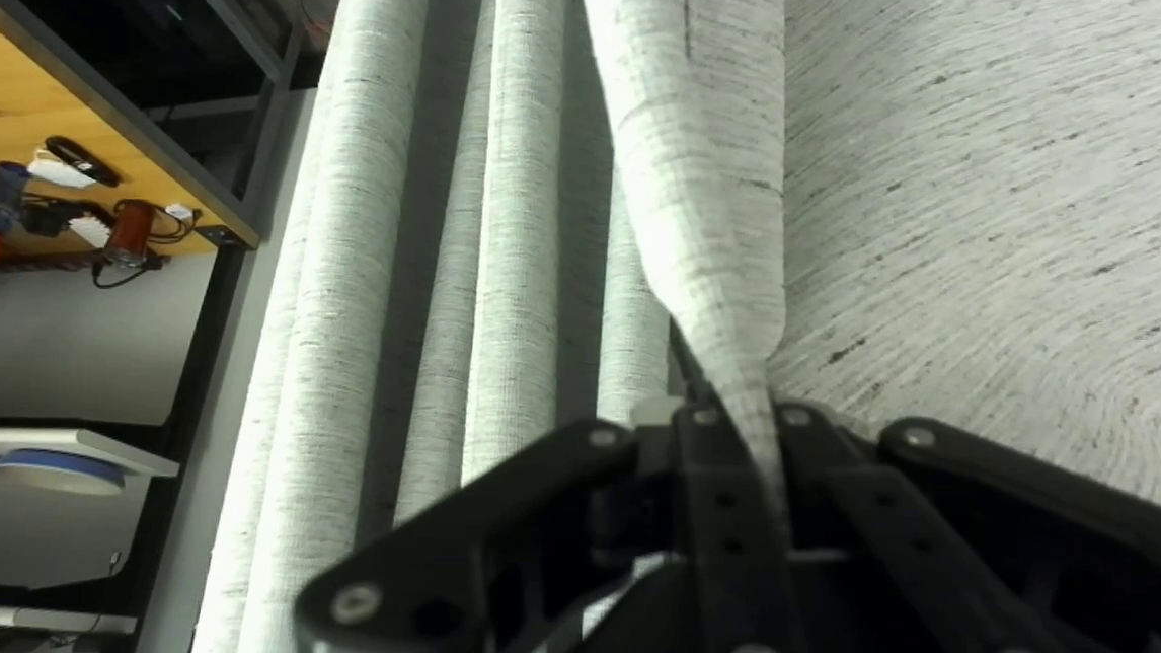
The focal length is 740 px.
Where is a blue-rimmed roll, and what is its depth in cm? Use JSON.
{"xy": [68, 475], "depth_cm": 134.6}
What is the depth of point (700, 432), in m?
0.122
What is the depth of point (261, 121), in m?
1.801
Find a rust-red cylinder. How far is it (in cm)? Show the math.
Location: (130, 231)
Endpoints: (123, 263), (137, 200)
Apparent size = sqrt((137 - 123)^2 + (263 - 200)^2) = 65 px
Actual size: about 14.7 cm
Distance = focal length * actual size / apparent size = 740 * 14.7 / 65 = 167.4 cm
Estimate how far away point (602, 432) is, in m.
0.121
